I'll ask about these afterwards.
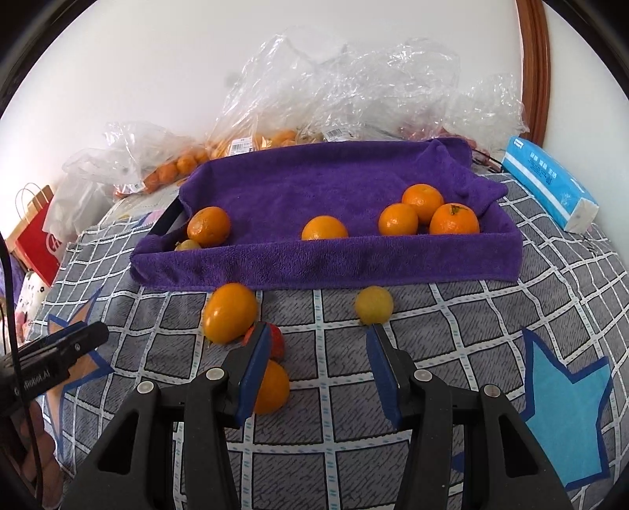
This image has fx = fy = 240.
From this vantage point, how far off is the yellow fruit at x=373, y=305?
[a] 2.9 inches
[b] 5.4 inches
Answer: b
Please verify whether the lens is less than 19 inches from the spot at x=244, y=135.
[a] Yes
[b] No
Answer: a
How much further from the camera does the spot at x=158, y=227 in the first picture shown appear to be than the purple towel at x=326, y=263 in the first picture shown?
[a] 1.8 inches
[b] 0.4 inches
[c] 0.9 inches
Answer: a
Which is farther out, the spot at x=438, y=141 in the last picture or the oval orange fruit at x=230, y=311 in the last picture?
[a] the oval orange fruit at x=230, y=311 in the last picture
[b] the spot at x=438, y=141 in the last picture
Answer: b
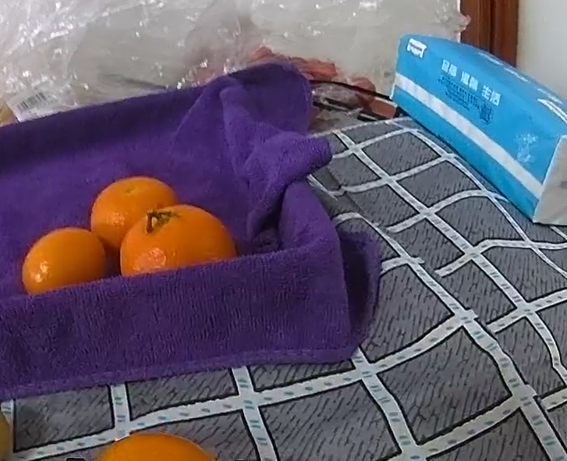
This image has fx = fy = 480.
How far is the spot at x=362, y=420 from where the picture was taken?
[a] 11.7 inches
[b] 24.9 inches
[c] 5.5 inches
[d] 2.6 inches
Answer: c
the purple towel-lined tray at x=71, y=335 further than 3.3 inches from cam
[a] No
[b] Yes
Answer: b
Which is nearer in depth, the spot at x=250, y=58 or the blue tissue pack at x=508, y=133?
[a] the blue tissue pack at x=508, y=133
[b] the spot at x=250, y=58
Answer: a
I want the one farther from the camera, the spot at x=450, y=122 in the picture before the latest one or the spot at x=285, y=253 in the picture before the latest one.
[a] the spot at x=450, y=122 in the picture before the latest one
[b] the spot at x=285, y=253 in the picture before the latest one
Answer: a
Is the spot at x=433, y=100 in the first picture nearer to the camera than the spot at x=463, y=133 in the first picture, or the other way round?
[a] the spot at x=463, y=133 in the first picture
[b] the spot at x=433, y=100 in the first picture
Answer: b
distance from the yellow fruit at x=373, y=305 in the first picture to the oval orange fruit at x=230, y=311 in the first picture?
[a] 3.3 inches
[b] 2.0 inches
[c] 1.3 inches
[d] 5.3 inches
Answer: a
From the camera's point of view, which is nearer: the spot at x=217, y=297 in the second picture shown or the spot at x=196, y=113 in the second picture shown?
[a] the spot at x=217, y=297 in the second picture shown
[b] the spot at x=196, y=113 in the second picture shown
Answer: a
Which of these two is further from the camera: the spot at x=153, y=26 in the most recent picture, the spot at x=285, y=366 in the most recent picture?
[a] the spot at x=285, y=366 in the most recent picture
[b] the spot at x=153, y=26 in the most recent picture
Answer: b
